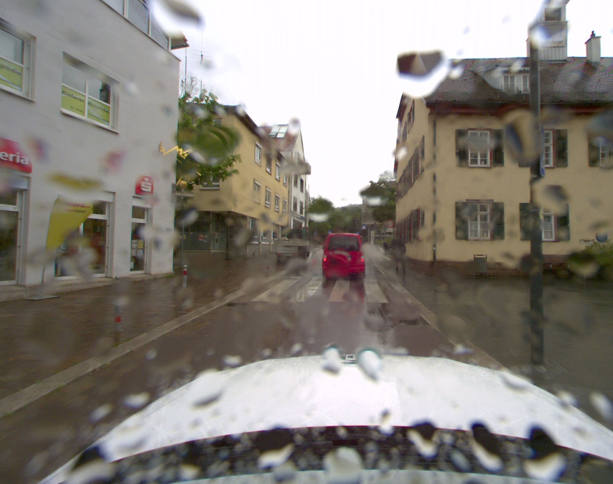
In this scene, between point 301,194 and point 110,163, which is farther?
point 301,194

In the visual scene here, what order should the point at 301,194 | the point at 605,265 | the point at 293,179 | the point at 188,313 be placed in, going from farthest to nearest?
the point at 301,194
the point at 293,179
the point at 605,265
the point at 188,313

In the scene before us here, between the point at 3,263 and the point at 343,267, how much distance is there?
9.37 metres

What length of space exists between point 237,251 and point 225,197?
4.94m

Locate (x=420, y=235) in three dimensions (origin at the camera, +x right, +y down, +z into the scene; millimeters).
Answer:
(5615, -332, 14473)

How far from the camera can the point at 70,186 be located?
9525mm

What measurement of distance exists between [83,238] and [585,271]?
17669 millimetres

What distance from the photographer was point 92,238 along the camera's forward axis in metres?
10.9

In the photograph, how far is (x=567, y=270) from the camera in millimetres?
11231

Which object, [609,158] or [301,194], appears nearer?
[609,158]

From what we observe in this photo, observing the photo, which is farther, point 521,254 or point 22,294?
point 521,254

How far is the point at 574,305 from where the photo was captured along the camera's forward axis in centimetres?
1121

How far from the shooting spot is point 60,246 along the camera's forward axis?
919cm

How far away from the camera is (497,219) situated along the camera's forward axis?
467 inches

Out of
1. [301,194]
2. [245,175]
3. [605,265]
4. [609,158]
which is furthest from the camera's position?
[301,194]

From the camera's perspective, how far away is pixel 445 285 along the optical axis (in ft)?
40.0

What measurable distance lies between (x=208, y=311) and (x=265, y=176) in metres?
23.8

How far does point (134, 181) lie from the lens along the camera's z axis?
1120 cm

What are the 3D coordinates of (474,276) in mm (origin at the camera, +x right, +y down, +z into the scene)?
(6613, 1329, 11378)

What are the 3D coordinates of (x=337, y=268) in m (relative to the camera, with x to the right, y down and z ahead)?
(1.23, 0.96, 11.60)

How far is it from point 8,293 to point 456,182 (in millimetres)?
14206

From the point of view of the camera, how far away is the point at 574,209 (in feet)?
37.2

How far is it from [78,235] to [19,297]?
82.9 inches
